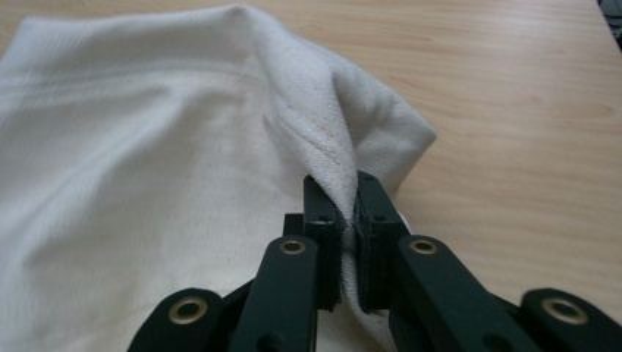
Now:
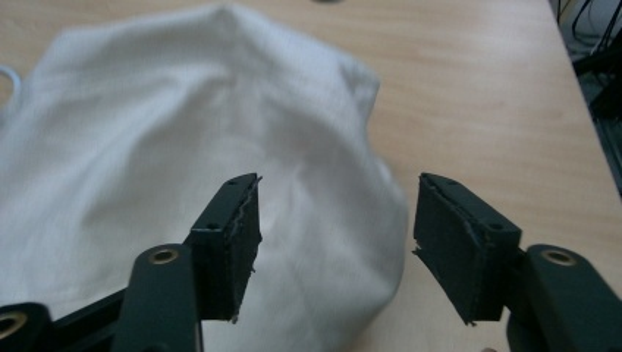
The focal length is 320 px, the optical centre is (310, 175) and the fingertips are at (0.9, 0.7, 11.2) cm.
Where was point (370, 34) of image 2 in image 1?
[375, 21]
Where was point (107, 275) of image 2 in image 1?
[46, 332]
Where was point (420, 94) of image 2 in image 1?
[435, 90]
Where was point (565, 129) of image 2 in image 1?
[616, 129]
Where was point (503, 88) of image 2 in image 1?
[536, 81]
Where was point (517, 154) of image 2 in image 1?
[557, 162]
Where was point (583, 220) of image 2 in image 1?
out of view
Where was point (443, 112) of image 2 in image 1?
[465, 111]
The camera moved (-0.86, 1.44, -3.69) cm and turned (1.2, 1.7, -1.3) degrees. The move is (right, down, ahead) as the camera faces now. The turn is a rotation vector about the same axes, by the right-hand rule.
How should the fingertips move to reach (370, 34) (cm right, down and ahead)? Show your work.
In image 1: (375, 21)
Lens distortion: small
Without the rotation = (375, 21) rotated by (-1.2, -1.7, 1.3) degrees = (368, 31)
Disparity in y = 31 - 34 = -3 px, too small to triangulate
Depth ≈ 32.4 cm
Right of the camera = (x - centre x) * depth / focal length = (370 - 310) * 32.4 / 320 = 6.1 cm
Down from the camera = (y - centre y) * depth / focal length = (34 - 175) * 32.4 / 320 = -14.3 cm
Offset = (right, down, depth) - fingertips = (6.1, -14.3, 32.4) - (0.9, 0.7, 11.2) = (5.2, -15.0, 21.2) cm
Would the fingertips close on that exact spot? no
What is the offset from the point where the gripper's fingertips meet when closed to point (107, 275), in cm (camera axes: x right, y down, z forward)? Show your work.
In image 1: (46, 332)
Lens distortion: small
Without the rotation = (46, 332) rotated by (-1.2, -1.7, 1.3) degrees = (23, 338)
Disparity in x = 23 - 107 = -84 px
Pixels from centre = 23 - 310 = -287 px
Depth = (focal length * move right - pixels from centre * move ahead) / disparity = (320 * (-0.86) - (-287) * (-3.69)) / (-84) = (-275.2 - 1059.03) / (-84) = -1334.23 / (-84) = 15.9 cm
Right of the camera = (x - centre x) * depth / focal length = (107 - 310) * 15.9 / 320 = -10.1 cm
Down from the camera = (y - centre y) * depth / focal length = (275 - 175) * 15.9 / 320 = 5.0 cm
Offset = (right, down, depth) - fingertips = (-10.1, 5.0, 15.9) - (0.9, 0.7, 11.2) = (-11.0, 4.3, 4.7) cm
Would the fingertips close on that exact spot? no
